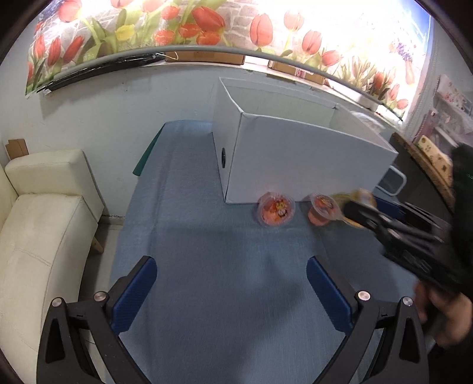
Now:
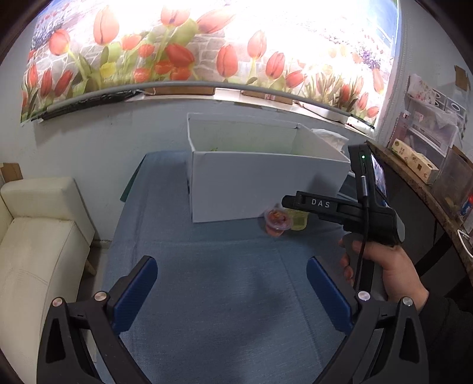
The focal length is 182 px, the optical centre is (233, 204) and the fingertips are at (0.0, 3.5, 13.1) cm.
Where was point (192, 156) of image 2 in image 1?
[239, 119]
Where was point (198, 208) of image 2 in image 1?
[236, 183]
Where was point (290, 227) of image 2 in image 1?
[338, 217]
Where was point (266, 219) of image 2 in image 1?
[312, 204]
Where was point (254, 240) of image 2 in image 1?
[297, 229]
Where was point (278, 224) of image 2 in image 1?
[326, 212]
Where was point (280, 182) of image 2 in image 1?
[324, 164]
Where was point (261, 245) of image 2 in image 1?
[305, 235]
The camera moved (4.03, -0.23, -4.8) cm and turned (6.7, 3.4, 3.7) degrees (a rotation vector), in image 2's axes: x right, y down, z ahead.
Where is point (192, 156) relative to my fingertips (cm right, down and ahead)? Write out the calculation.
Match in image 1: (239, 119)
Lens distortion: small
With the camera's turn undone = (239, 119) rotated by (-6.7, -3.4, -3.7) degrees = (224, 144)
Shift in x = 224 - 192 = 32 px
Pixels from centre = 224 - 233 = -9 px
Depth = (focal length * move right - pixels from centre * move ahead) / shift = (182 * 4.03 - (-9) * (-4.8)) / 32 = (733.46 - 43.2) / 32 = 690.26 / 32 = 21.6 cm
Right of the camera: about -5.1 cm
Down from the camera: about -5.9 cm
From the fingertips = (right, down, depth) - fingertips = (-5.1, -5.9, 21.6) - (0.0, 3.5, 13.1) = (-5.1, -9.4, 8.5) cm
Between the fingers? no
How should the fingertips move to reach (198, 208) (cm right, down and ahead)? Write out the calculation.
Match in image 1: (236, 183)
Lens distortion: small
With the camera's turn undone = (236, 183) rotated by (-6.7, -3.4, -3.7) degrees = (225, 205)
Shift in x = 225 - 198 = 27 px
Pixels from centre = 225 - 233 = -8 px
Depth = (focal length * move right - pixels from centre * move ahead) / shift = (182 * 4.03 - (-8) * (-4.8)) / 27 = (733.46 - 38.4) / 27 = 695.06 / 27 = 25.7 cm
Right of the camera = (x - centre x) * depth / focal length = (198 - 233) * 25.7 / 182 = -4.9 cm
Down from the camera = (y - centre y) * depth / focal length = (208 - 204) * 25.7 / 182 = 0.6 cm
From the fingertips = (right, down, depth) - fingertips = (-4.9, 0.6, 25.7) - (0.0, 3.5, 13.1) = (-4.9, -2.9, 12.6) cm
Between the fingers? no
